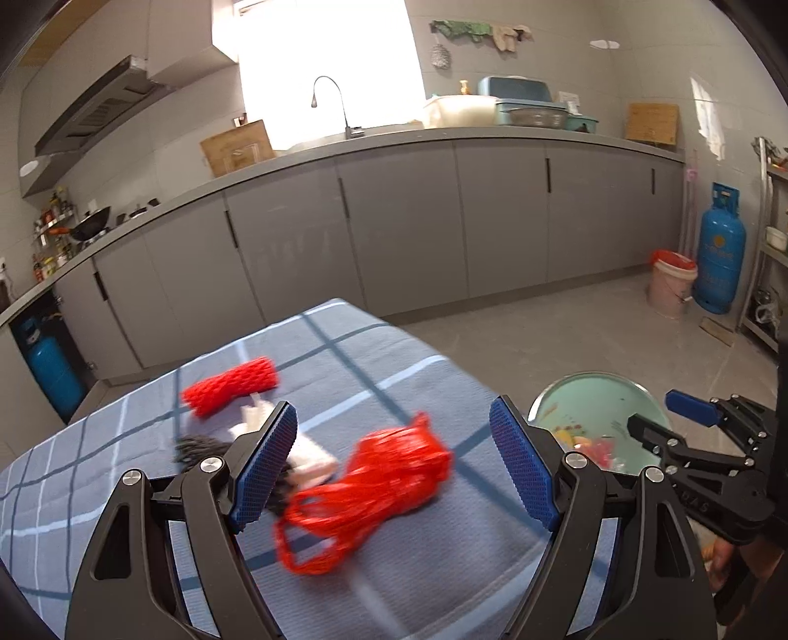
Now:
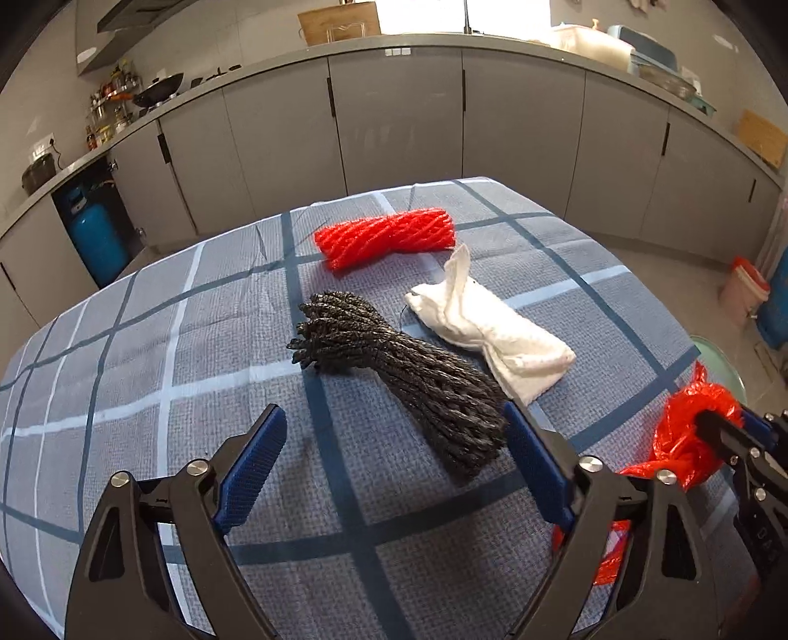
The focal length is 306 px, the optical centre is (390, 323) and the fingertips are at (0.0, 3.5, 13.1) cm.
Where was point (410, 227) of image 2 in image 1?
[241, 378]
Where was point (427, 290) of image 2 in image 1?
[238, 428]
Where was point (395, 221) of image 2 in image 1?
[231, 375]
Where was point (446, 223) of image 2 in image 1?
[266, 369]
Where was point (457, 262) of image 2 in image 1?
[246, 409]
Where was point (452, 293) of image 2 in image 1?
[248, 430]
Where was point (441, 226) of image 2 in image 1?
[262, 372]
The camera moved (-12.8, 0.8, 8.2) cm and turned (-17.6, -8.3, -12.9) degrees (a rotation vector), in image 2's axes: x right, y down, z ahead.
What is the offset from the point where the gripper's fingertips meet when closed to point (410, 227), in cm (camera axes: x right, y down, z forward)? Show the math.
Match in image 1: (241, 378)
Lens distortion: too large to triangulate
Depth: about 22.6 cm
Right of the camera: about 1.6 cm
Down from the camera: about -7.4 cm
Offset = (right, down, depth) - fingertips = (1.6, -7.4, 22.6) - (0.0, 3.5, 13.1) = (1.6, -10.9, 9.5) cm
Between the fingers? no
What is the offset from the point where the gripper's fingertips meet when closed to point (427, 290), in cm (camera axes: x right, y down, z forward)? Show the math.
Match in image 1: (238, 428)
Lens distortion: too large to triangulate
Depth: about 17.8 cm
Right of the camera = (x - centre x) * depth / focal length = (427 - 390) * 17.8 / 306 = 2.2 cm
Down from the camera = (y - centre y) * depth / focal length = (290 - 323) * 17.8 / 306 = -1.9 cm
Offset = (right, down, depth) - fingertips = (2.2, -1.9, 17.8) - (0.0, 3.5, 13.1) = (2.2, -5.4, 4.7) cm
Between the fingers? no
